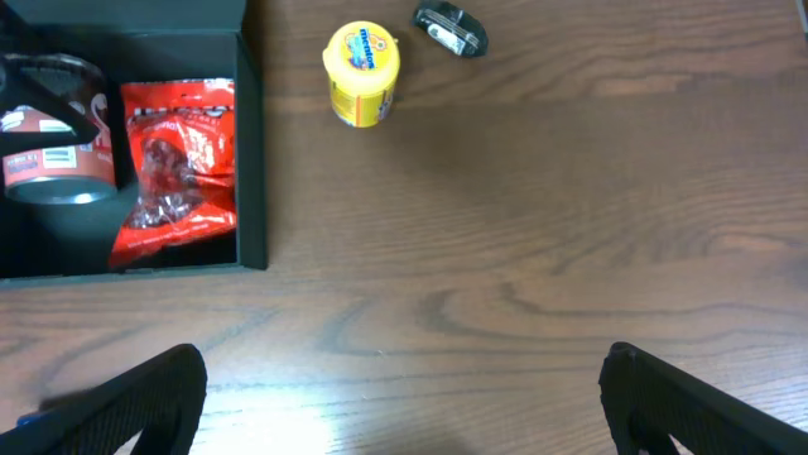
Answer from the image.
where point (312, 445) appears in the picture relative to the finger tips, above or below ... below
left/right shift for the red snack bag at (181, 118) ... left by 7.1 in
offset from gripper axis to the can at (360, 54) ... left by 1.2 in and up by 2.4 in
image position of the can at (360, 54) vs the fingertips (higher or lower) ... higher
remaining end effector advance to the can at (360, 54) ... 10.2 in
